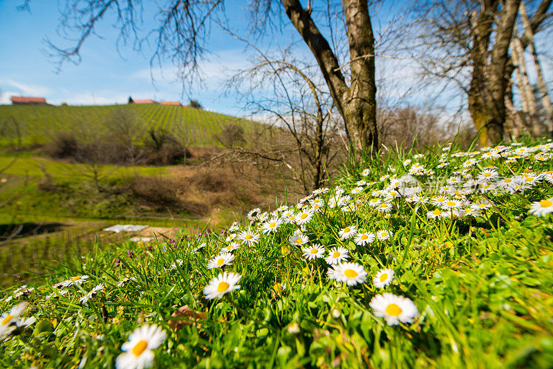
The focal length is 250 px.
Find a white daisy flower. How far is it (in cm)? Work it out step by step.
Position in the image: (394, 308)
Opposite edges: (370, 303), (417, 315)
Apparent span = sqrt((417 - 370)**2 + (315 - 303)**2) = 49 px
True span ~ 2.6 cm
Depth = focal length * true span / apparent span = 250 * 2.6 / 49 = 13.3 cm
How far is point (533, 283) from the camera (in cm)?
13.0
